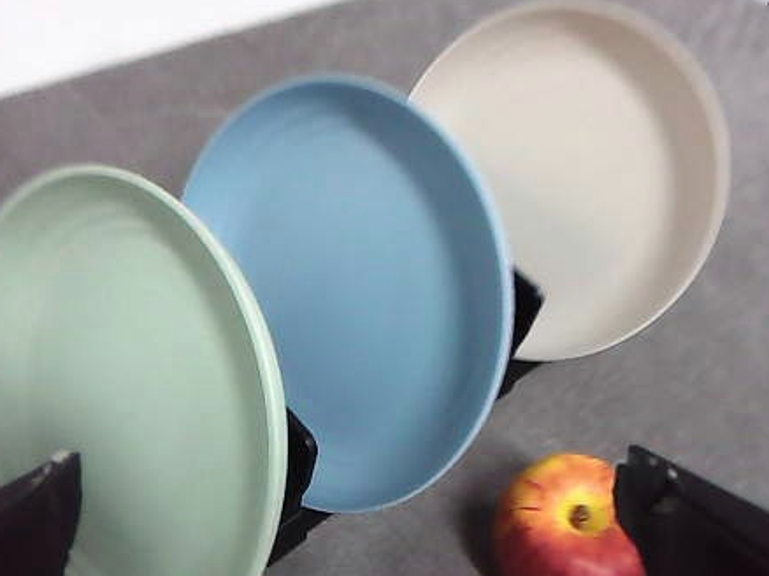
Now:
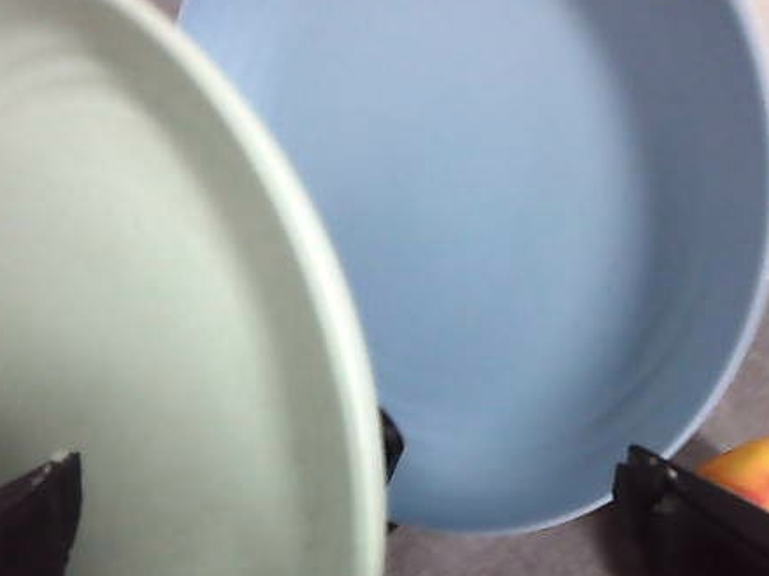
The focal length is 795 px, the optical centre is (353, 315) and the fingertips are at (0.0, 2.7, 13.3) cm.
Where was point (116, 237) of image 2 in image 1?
[148, 319]
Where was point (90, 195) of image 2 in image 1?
[133, 295]
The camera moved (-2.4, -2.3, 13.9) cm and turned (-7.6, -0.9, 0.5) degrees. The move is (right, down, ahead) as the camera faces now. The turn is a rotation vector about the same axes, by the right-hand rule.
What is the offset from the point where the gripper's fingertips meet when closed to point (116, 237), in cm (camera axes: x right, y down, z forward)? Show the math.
Match in image 1: (148, 319)
Lens distortion: small
Without the rotation = (148, 319) rotated by (7.6, 0.9, -0.5) degrees = (159, 215)
Shift in x = 159 - 116 = 43 px
Pixels from centre = 159 - 353 = -194 px
Depth = (focal length * move right - pixels from centre * move ahead) / shift = (795 * (-2.4) - (-194) * 13.9) / 43 = (-1908 - (-2696.6)) / 43 = 788.6 / 43 = 18.3 cm
Right of the camera = (x - centre x) * depth / focal length = (116 - 353) * 18.3 / 795 = -5.5 cm
Down from the camera = (y - centre y) * depth / focal length = (237 - 315) * 18.3 / 795 = -1.8 cm
Offset = (right, down, depth) - fingertips = (-5.5, -1.8, 18.3) - (0.0, 2.7, 13.3) = (-5.5, -4.5, 5.0) cm
Between the fingers? no
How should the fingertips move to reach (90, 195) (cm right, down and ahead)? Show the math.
Match in image 1: (133, 295)
Lens distortion: small
Without the rotation = (133, 295) rotated by (7.6, 0.9, -0.5) degrees = (143, 191)
Shift in x = 143 - 90 = 53 px
Pixels from centre = 143 - 353 = -210 px
Depth = (focal length * move right - pixels from centre * move ahead) / shift = (795 * (-2.4) - (-210) * 13.9) / 53 = (-1908 - (-2919)) / 53 = 1011 / 53 = 19.1 cm
Right of the camera = (x - centre x) * depth / focal length = (90 - 353) * 19.1 / 795 = -6.3 cm
Down from the camera = (y - centre y) * depth / focal length = (195 - 315) * 19.1 / 795 = -2.9 cm
Offset = (right, down, depth) - fingertips = (-6.3, -2.9, 19.1) - (0.0, 2.7, 13.3) = (-6.3, -5.6, 5.8) cm
Between the fingers? no
